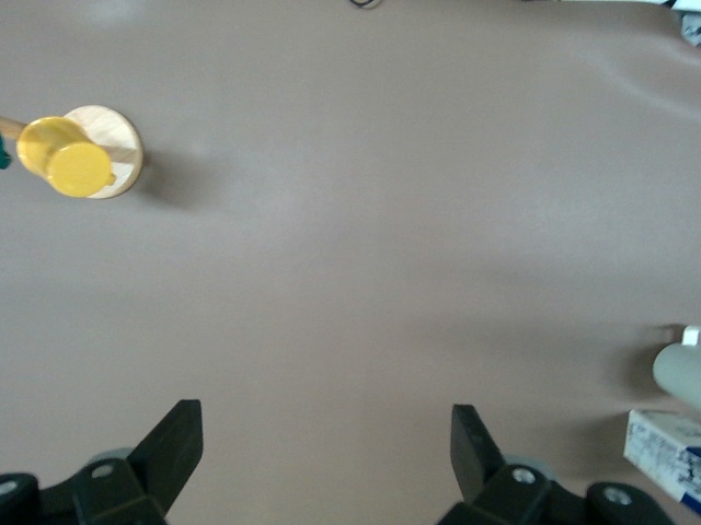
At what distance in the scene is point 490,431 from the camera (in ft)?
2.066

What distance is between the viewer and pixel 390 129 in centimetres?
59.4

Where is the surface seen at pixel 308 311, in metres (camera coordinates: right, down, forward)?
(-0.067, 0.064, 0.623)

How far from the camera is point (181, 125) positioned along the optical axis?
604 mm

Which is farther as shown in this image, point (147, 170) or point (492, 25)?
point (147, 170)

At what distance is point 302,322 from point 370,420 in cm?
18.0

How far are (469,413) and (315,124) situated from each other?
52.9 centimetres

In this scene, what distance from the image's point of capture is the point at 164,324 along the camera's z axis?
634 millimetres

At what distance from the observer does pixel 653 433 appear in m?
0.565

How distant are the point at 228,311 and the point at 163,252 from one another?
5.07 inches

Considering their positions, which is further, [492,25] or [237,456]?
[237,456]

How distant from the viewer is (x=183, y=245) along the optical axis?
622 millimetres

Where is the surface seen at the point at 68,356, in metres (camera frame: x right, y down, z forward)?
(-0.437, 0.136, 0.644)

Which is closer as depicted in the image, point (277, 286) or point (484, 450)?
point (484, 450)

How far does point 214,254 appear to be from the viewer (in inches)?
24.45

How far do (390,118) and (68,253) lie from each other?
1.687ft

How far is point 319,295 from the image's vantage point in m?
0.620
